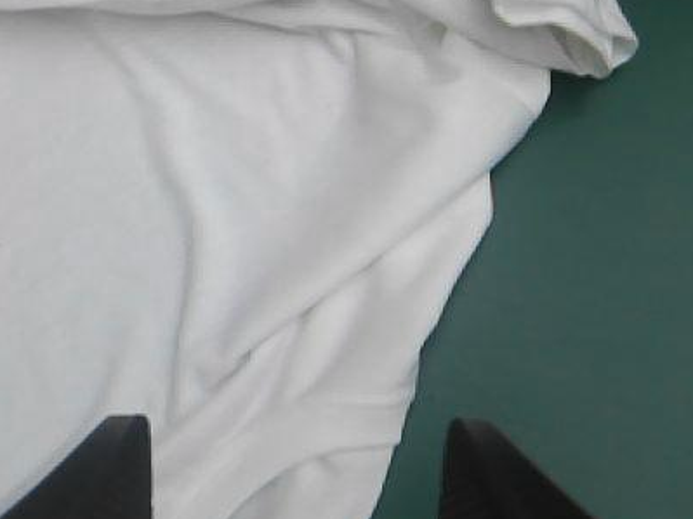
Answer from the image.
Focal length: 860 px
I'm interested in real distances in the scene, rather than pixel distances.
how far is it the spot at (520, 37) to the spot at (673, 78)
7.6 cm
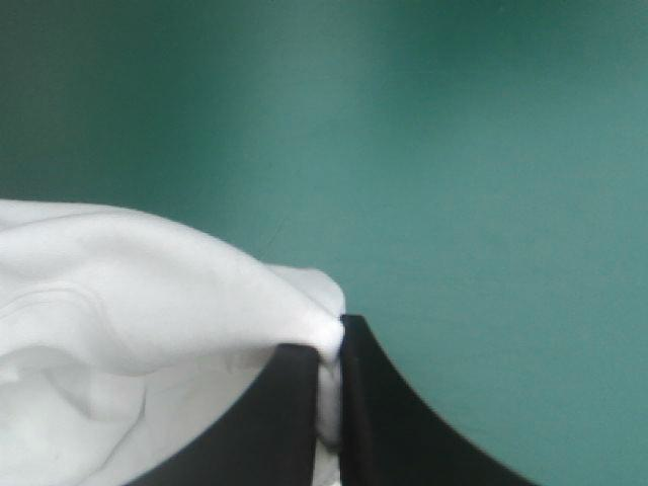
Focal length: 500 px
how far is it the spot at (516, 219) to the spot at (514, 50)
11.1 cm
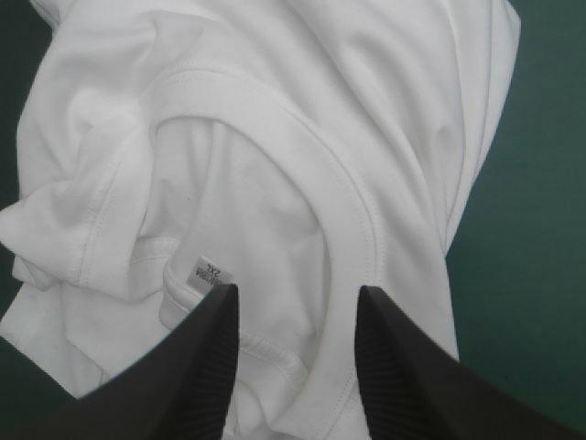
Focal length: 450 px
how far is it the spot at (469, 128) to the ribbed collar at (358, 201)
5.2 cm
